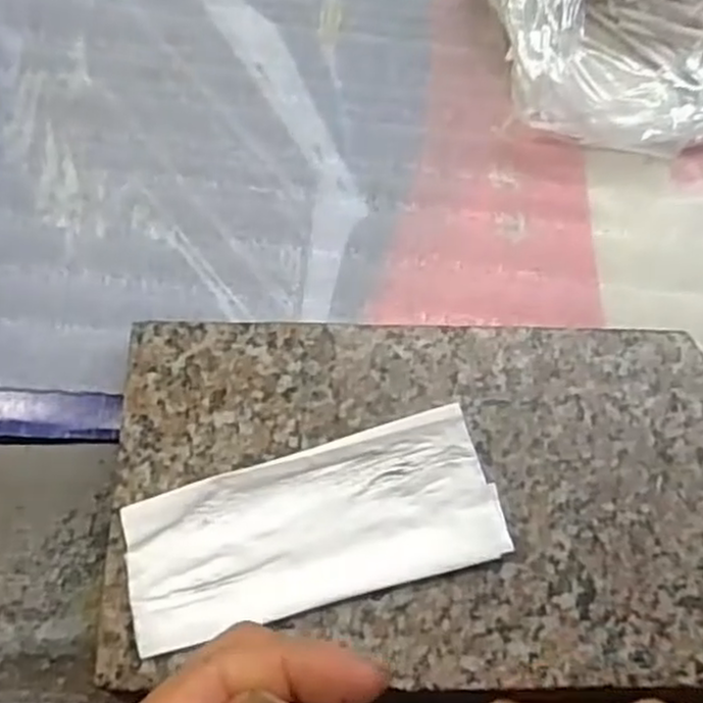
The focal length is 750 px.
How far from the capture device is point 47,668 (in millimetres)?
292

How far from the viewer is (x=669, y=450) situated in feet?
0.979

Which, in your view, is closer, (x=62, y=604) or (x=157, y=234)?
(x=62, y=604)

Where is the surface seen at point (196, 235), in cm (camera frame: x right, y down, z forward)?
(-7.2, -5.4, 34.2)

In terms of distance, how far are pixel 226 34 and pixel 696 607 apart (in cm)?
32.7

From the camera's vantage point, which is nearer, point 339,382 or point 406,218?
point 339,382

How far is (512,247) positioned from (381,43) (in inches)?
4.97

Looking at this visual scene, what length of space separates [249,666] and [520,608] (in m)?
0.115

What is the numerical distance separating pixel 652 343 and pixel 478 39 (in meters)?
0.183

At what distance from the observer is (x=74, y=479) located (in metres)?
0.310

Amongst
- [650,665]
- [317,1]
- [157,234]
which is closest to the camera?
[650,665]

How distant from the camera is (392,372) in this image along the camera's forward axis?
11.79 inches

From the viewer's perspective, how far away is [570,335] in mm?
309

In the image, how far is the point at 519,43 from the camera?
0.330 meters

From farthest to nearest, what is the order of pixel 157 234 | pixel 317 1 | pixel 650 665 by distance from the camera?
pixel 317 1, pixel 157 234, pixel 650 665

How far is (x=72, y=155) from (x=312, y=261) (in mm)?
127

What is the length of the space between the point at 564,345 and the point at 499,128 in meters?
0.124

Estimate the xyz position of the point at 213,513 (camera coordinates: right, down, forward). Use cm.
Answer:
(-5.1, 5.9, 27.9)

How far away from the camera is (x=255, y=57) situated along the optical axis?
0.369 metres

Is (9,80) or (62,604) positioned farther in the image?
(9,80)

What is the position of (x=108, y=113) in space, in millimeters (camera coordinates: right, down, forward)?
(-118, -116, 356)

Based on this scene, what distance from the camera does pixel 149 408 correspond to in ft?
0.949

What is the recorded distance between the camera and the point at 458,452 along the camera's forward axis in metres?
0.283
